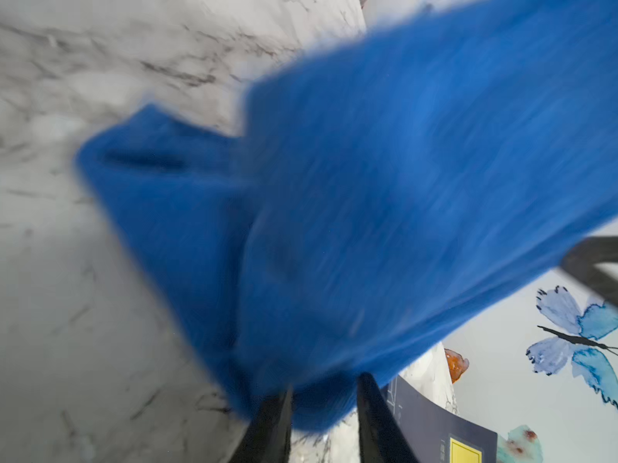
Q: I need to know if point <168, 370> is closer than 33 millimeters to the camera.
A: no
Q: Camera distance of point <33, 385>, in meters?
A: 0.056 meters
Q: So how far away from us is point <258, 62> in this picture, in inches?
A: 5.4 inches
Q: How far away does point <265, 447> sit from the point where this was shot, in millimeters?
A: 63 millimeters
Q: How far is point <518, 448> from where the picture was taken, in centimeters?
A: 33.9 centimeters
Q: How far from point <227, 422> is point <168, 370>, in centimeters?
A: 2.8 centimeters
